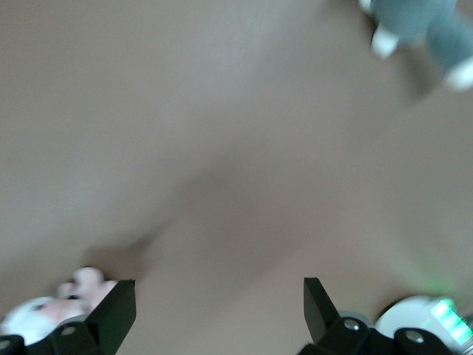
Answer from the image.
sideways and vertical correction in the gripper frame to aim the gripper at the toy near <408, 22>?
248 mm to the right, 247 mm up
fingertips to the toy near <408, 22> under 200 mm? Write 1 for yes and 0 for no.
0
